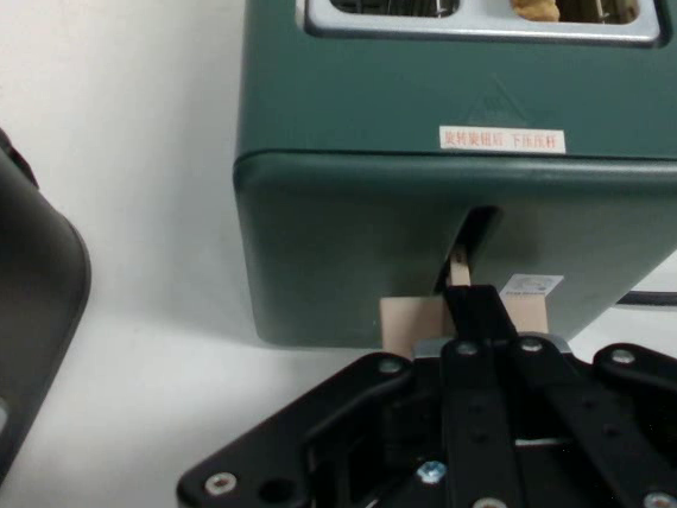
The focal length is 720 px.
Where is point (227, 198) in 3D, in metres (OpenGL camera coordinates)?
(-0.052, 0.026, -0.336)

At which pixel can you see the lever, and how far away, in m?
[407, 316], 0.213 m

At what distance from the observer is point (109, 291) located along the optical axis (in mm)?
316

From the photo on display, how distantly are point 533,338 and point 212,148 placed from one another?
0.23 m

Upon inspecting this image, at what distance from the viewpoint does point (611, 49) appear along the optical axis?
7.16 inches

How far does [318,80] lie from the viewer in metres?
0.17

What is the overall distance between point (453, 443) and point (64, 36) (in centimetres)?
33.3

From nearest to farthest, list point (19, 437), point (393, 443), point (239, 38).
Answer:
point (393, 443) → point (19, 437) → point (239, 38)

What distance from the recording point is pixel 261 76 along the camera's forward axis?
0.17 meters

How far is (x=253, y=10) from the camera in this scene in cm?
18.5

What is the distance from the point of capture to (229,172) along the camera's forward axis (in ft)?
1.12

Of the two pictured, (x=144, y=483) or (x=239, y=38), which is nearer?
(x=144, y=483)

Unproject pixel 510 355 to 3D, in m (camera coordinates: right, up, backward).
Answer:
(0.036, -0.021, -0.151)

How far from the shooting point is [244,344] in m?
0.31

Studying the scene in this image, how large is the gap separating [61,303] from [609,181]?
8.39 inches

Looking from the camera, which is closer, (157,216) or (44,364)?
(44,364)

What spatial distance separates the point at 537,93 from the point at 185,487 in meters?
0.12

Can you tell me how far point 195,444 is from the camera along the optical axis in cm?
29.3
